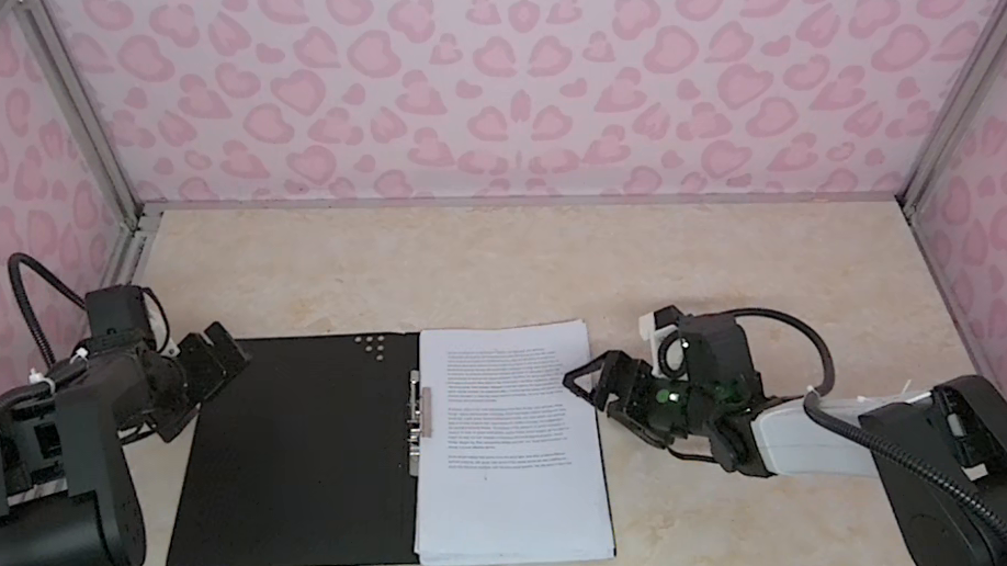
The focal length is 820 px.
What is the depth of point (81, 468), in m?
0.520
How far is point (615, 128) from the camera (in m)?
1.171
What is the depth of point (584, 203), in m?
1.231
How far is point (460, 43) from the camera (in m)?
1.065
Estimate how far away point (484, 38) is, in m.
1.062
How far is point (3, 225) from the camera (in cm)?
98.0
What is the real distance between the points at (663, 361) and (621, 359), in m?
0.045
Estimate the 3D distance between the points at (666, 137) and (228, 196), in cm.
66.5
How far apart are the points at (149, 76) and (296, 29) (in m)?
0.218
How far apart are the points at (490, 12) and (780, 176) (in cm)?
51.6
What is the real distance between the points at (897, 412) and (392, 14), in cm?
75.4
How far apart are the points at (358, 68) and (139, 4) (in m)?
0.277
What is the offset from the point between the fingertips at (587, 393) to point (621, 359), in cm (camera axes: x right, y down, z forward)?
2.6, -4.9, -8.3
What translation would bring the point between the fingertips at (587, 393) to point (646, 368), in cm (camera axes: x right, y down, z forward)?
5.3, -4.0, -8.4
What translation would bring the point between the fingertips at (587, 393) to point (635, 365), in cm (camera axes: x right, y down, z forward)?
4.0, -4.3, -9.3
